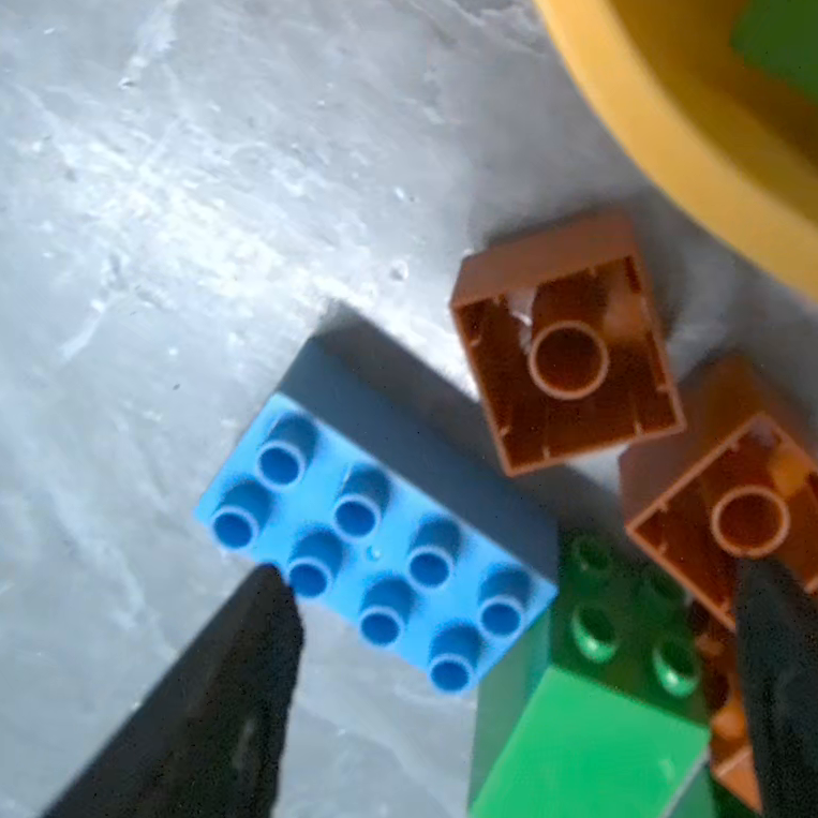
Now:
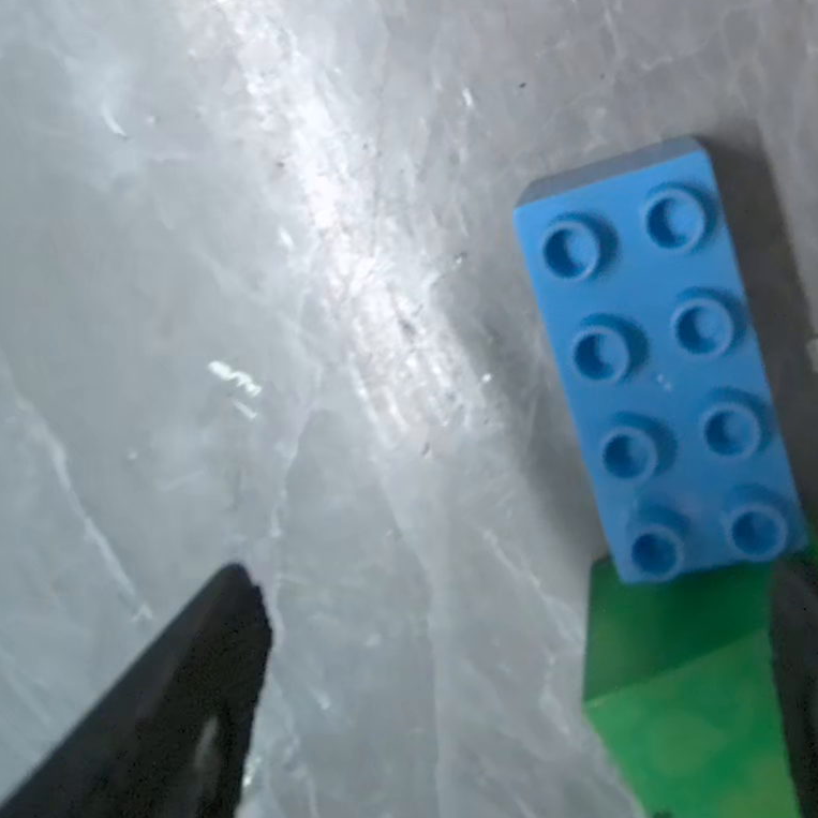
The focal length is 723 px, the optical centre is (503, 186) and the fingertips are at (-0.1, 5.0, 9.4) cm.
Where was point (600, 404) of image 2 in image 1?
[344, 599]
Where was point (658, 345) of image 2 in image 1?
[344, 540]
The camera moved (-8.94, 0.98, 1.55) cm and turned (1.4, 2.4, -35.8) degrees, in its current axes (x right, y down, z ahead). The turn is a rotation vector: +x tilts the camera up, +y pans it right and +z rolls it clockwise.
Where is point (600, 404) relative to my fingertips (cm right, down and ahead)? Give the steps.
In image 1: (344, 599)
Lens distortion: small
Without the rotation = (344, 599) rotated by (-1.4, -2.4, 35.8) degrees = (87, 442)
Disparity in x = 87 - 600 = -513 px
Pixels from centre = 87 - 503 = -416 px
Depth = (focal length * move right - pixels from centre * move ahead) / disparity = (723 * (-8.94) - (-416) * 1.55) / (-513) = (-6463.62 - (-644.8)) / (-513) = -5818.82 / (-513) = 11.3 cm
Right of the camera ~ 1.5 cm
Down from the camera ~ 3.2 cm
Offset = (right, down, depth) - fingertips = (1.5, 3.2, 11.3) - (-0.1, 5.0, 9.4) = (1.6, -1.8, 1.9) cm
Between the fingers? no
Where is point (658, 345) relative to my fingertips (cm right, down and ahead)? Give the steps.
In image 1: (344, 540)
Lens distortion: small
Without the rotation = (344, 540) rotated by (-1.4, -2.4, 35.8) degrees = (124, 393)
Disparity in x = 124 - 658 = -534 px
Pixels from centre = 124 - 503 = -379 px
Depth = (focal length * move right - pixels from centre * move ahead) / disparity = (723 * (-8.94) - (-379) * 1.55) / (-534) = (-6463.62 - (-587.45)) / (-534) = -5876.17 / (-534) = 11.0 cm
Right of the camera = (x - centre x) * depth / focal length = (658 - 503) * 11.0 / 723 = 2.4 cm
Down from the camera = (y - centre y) * depth / focal length = (345 - 186) * 11.0 / 723 = 2.4 cm
Offset = (right, down, depth) - fingertips = (2.4, 2.4, 11.0) - (-0.1, 5.0, 9.4) = (2.5, -2.6, 1.6) cm
Between the fingers? no
